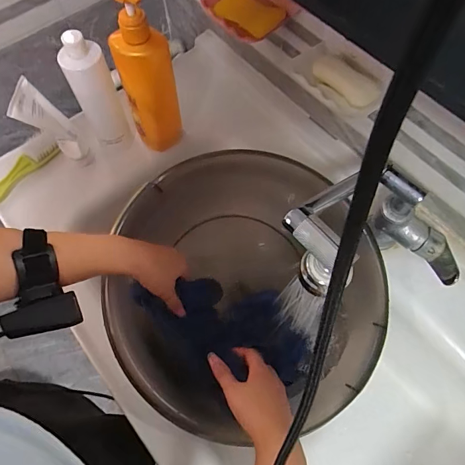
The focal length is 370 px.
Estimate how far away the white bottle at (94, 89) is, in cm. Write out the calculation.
Edges: (65, 31), (124, 146)
Real span ≈ 19.7 cm
Span in pixels = √((124 - 65)² + (146 - 31)²) = 129 px
Depth = focal length × real span / span in pixels = 370 × 19.7 / 129 = 56.5 cm
